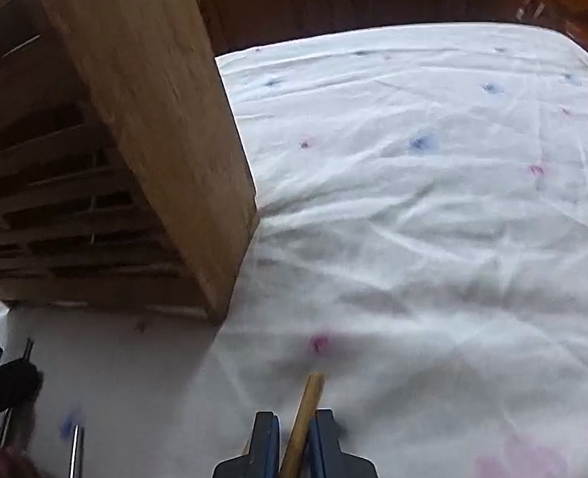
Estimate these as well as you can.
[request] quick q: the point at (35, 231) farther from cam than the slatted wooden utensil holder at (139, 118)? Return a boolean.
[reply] true
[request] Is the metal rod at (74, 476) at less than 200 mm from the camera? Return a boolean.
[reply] true
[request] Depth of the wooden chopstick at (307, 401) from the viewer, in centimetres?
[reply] roughly 12.4 cm
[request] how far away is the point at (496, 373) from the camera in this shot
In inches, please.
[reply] roughly 4.6 in
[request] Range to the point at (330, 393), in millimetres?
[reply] roughly 126 mm
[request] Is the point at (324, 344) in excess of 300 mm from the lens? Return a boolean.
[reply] false
